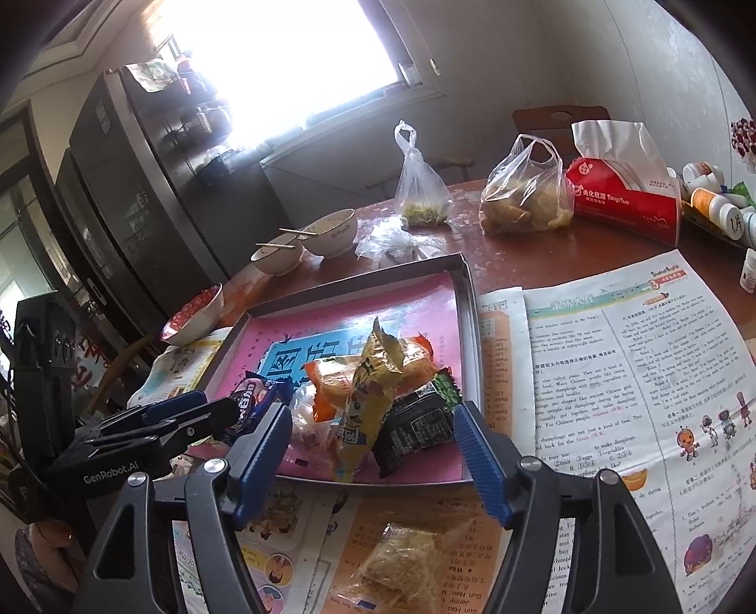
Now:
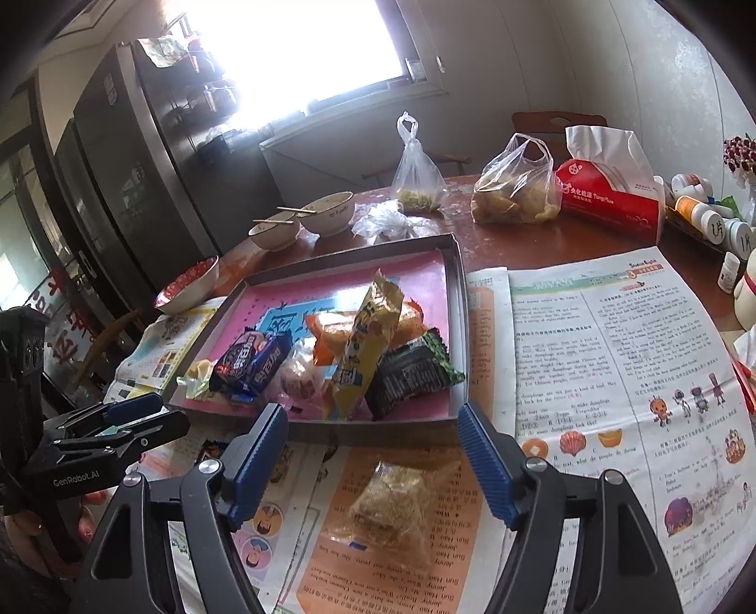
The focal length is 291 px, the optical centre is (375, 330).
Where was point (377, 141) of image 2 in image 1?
[378, 149]
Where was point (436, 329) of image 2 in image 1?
[447, 370]
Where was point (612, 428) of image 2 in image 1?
[637, 469]
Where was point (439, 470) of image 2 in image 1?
[451, 530]
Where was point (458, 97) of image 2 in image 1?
[455, 99]
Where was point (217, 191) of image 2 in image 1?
[220, 213]
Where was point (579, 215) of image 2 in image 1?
[593, 218]
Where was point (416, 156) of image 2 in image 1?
[417, 166]
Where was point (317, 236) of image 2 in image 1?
[321, 258]
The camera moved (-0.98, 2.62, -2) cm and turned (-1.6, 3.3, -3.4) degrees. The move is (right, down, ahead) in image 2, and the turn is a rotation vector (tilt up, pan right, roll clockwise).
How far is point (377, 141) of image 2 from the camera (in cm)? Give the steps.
In image 1: (378, 149)
Lens distortion: too large to triangulate
Depth ≈ 111.3 cm
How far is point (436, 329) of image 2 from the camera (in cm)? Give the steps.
In image 1: (447, 370)
Lens distortion: small
Corrected for the turn = (447, 370) rotated by (1.6, -3.3, 3.4) degrees = (427, 365)
Disparity in y = 365 − 329 = 36 px
Pixels from centre = 365 − 330 = 35 px
Depth = (focal length × move down − pixels from centre × move ahead) / disparity = (291 × 2.62 − 35 × (-2)) / 36 = (762.42 − (-70)) / 36 = 832.42 / 36 = 23.1 cm
